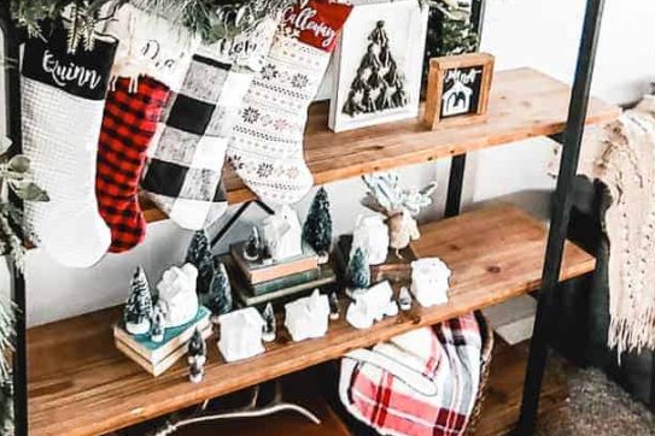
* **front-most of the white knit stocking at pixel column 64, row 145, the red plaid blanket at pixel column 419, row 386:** the white knit stocking
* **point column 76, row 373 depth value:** 243cm
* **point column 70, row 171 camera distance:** 204cm
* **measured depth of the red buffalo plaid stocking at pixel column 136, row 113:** 208cm
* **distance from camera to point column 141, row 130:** 209cm
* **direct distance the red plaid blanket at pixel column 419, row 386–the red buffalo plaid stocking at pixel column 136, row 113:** 114cm
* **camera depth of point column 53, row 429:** 226cm
